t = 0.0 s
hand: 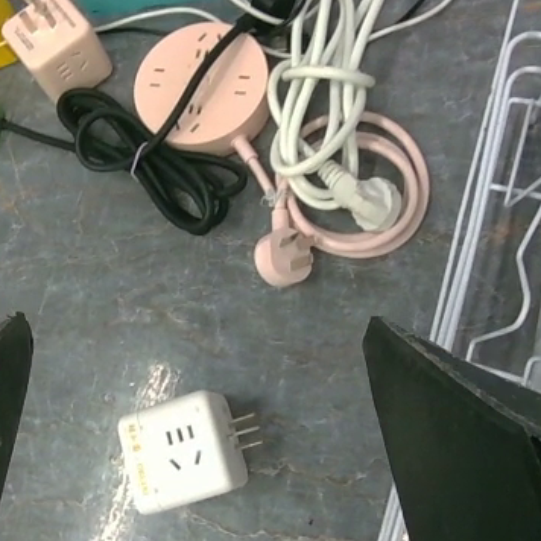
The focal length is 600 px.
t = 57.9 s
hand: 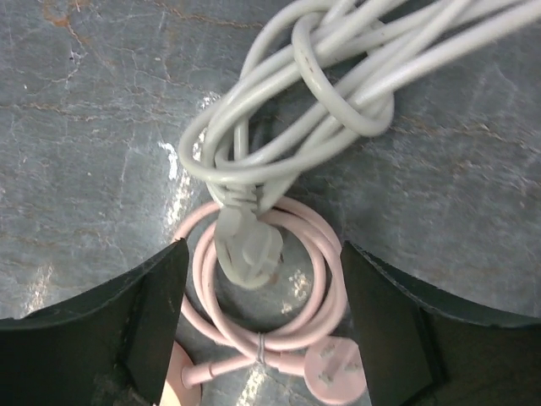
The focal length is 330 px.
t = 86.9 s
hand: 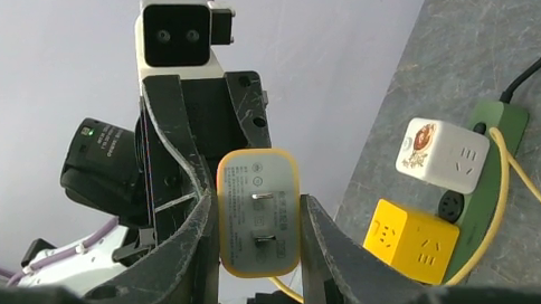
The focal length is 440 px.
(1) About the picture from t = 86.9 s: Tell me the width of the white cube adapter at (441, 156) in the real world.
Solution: about 7.6 cm
